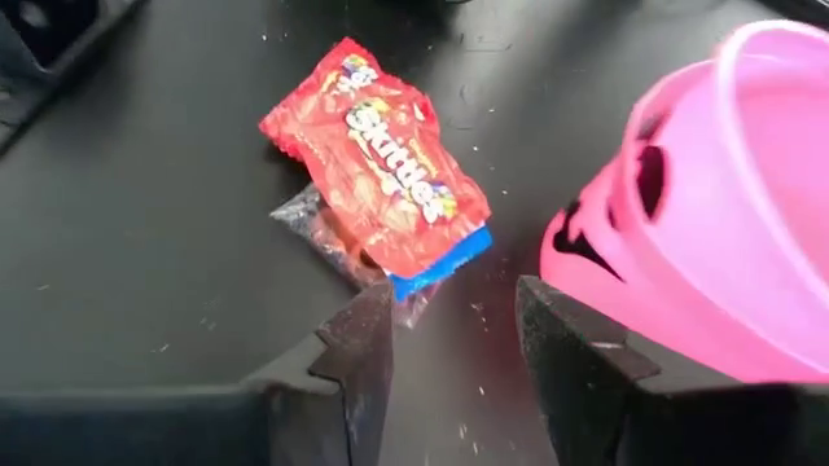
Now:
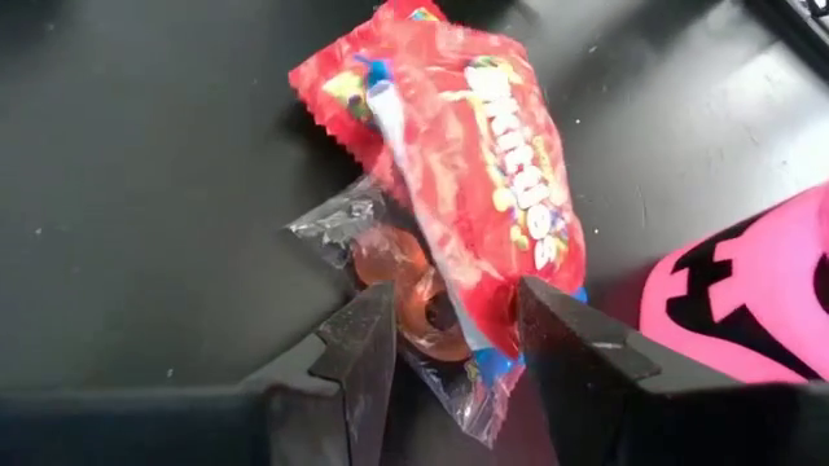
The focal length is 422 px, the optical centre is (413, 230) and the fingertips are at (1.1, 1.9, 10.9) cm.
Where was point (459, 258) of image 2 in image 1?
[367, 228]
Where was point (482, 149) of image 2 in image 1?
[366, 160]
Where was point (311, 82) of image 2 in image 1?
[274, 126]
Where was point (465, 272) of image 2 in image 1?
[373, 235]
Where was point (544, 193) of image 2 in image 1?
[423, 173]
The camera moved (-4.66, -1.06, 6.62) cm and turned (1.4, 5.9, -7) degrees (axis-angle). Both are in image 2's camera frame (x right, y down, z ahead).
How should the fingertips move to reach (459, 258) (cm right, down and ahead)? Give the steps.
Same point in image 1: (367, 228)
Lens distortion: small
Corrected for the turn = (367, 228) rotated by (-1.4, -5.9, 7) degrees = (322, 230)
Parallax in x = 322 - 459 = -137 px
Pixels from centre = 322 - 413 = -91 px
Depth = (focal length * move right - pixels from centre * move ahead) / parallax = (422 * (-4.66) - (-91) * 6.62) / (-137) = (-1966.52 - (-602.42)) / (-137) = -1364.1 / (-137) = 10.0 cm
Right of the camera = (x - centre x) * depth / focal length = (459 - 413) * 10.0 / 422 = 1.1 cm
Down from the camera = (y - centre y) * depth / focal length = (258 - 230) * 10.0 / 422 = 0.7 cm
Offset = (right, down, depth) - fingertips = (1.1, 0.7, 10.0) - (1.1, 1.9, 10.9) = (0.0, -1.2, -0.9) cm
Would closing now pinch that exact spot? maybe
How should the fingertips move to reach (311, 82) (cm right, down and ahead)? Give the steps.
Same point in image 1: (274, 126)
Lens distortion: small
Corrected for the turn = (274, 126) rotated by (-1.4, -5.9, 7) degrees = (239, 114)
Parallax in x = 239 - 311 = -72 px
Pixels from centre = 239 - 413 = -174 px
Depth = (focal length * move right - pixels from centre * move ahead) / parallax = (422 * (-4.66) - (-174) * 6.62) / (-72) = (-1966.52 - (-1151.88)) / (-72) = -814.64 / (-72) = 11.3 cm
Right of the camera = (x - centre x) * depth / focal length = (311 - 413) * 11.3 / 422 = -2.7 cm
Down from the camera = (y - centre y) * depth / focal length = (82 - 230) * 11.3 / 422 = -4.0 cm
Offset = (right, down, depth) - fingertips = (-2.7, -4.0, 11.3) - (1.1, 1.9, 10.9) = (-3.8, -5.9, 0.4) cm
Would closing now pinch that exact spot? no
